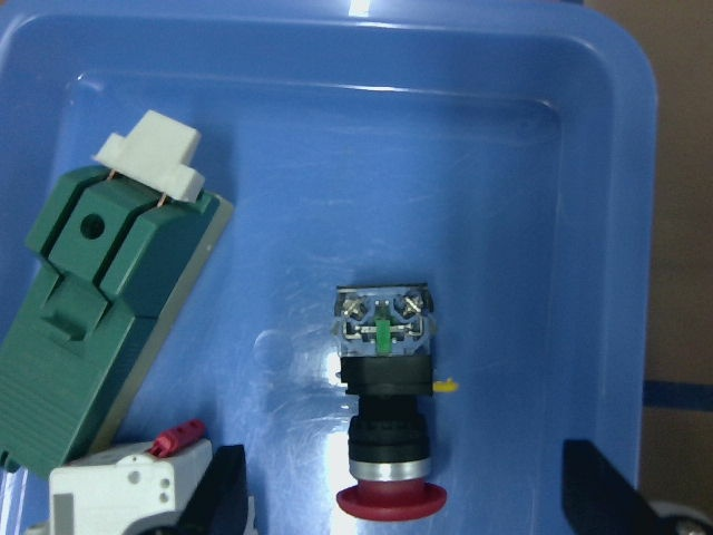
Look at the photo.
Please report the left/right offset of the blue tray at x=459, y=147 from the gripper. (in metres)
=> 0.028 metres right
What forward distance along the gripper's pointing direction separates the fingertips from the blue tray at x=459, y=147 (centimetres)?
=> around 6.3 centimetres
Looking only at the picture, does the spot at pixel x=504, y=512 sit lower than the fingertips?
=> yes
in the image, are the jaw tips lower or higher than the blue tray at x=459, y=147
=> lower
